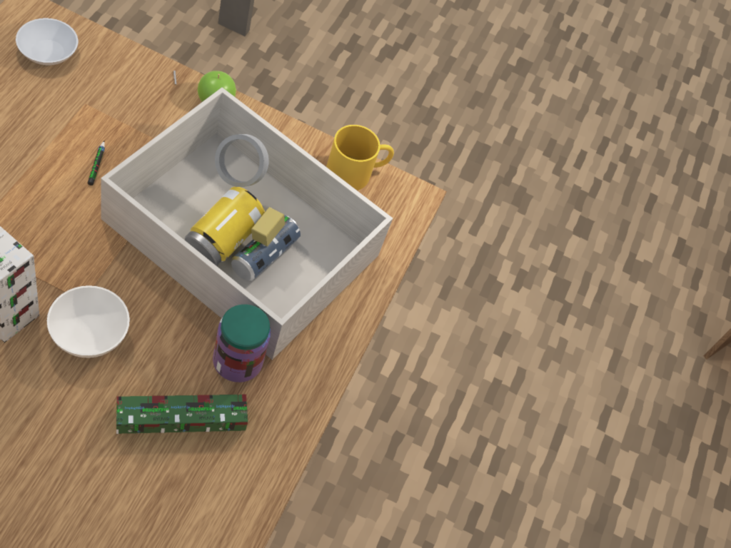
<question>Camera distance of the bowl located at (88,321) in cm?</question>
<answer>around 178 cm</answer>
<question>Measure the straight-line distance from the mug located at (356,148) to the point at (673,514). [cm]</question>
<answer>around 141 cm</answer>
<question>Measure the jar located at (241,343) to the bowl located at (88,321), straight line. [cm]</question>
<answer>around 29 cm</answer>
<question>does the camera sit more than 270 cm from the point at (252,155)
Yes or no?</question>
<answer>no</answer>
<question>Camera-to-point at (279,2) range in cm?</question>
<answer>around 351 cm</answer>
